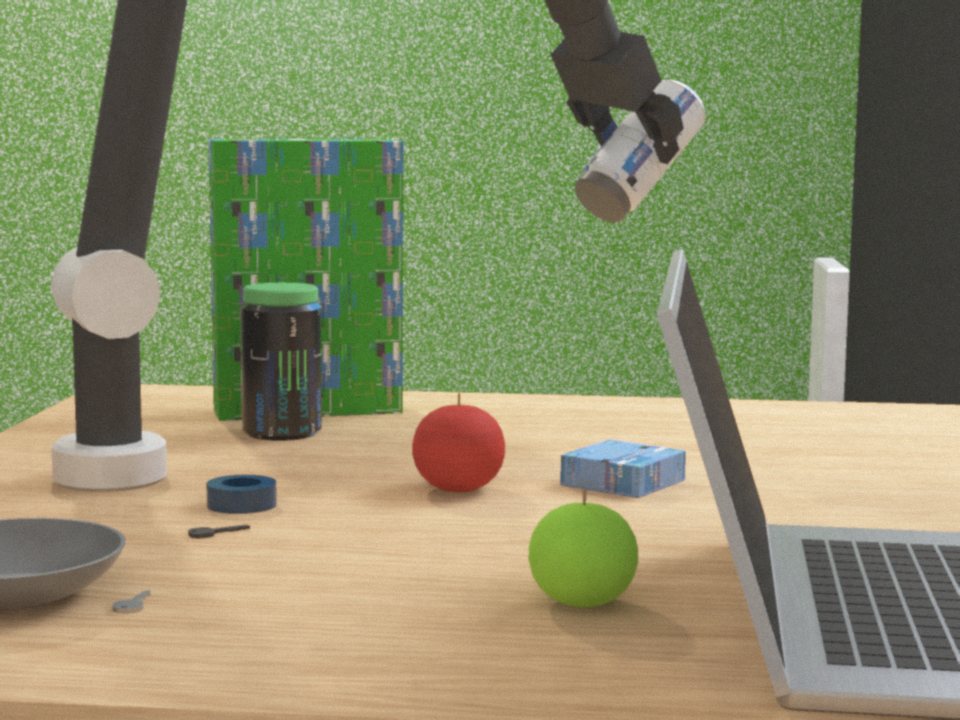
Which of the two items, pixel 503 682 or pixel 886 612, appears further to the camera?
pixel 886 612

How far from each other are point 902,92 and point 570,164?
1029 millimetres

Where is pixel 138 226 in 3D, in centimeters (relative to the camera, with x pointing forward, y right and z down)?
(132.8, -28.2, -11.0)

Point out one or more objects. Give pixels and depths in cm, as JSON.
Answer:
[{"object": "box", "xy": [318, 241], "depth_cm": 162.6}, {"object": "key", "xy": [213, 531], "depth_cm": 119.6}]

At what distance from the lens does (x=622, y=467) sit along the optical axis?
4.358ft

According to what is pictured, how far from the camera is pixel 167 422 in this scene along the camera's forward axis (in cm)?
162.0

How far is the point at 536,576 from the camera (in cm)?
102.6

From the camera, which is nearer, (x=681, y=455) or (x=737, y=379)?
(x=681, y=455)

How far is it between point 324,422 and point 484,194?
9.887ft

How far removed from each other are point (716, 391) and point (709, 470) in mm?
191

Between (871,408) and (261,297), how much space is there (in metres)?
0.67

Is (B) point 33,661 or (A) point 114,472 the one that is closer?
(B) point 33,661

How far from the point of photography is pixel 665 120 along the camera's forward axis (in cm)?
148.1

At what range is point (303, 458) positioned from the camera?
4.795 feet

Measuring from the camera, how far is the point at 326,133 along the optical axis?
4388 millimetres

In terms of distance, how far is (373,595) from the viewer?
3.467 ft

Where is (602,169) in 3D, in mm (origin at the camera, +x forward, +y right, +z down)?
(1523, 116, -180)

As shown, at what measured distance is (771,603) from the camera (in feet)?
3.03
